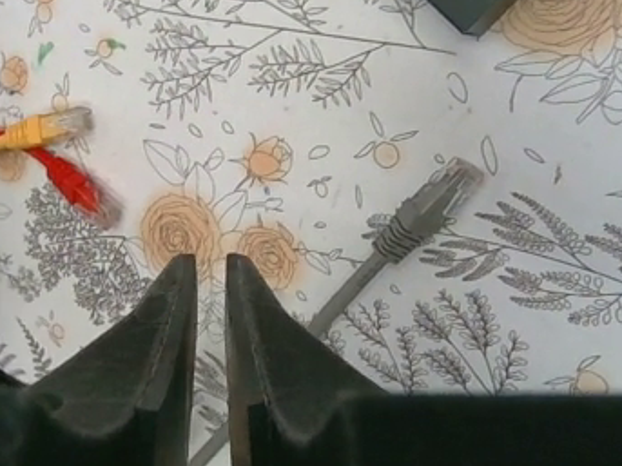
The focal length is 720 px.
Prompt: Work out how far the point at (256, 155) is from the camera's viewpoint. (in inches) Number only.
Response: 10.9

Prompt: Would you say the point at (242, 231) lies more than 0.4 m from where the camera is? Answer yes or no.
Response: no

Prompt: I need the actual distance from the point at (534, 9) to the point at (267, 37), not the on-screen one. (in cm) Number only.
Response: 9.3

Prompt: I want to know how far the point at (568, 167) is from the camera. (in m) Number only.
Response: 0.233

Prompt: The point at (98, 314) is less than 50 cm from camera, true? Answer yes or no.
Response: yes

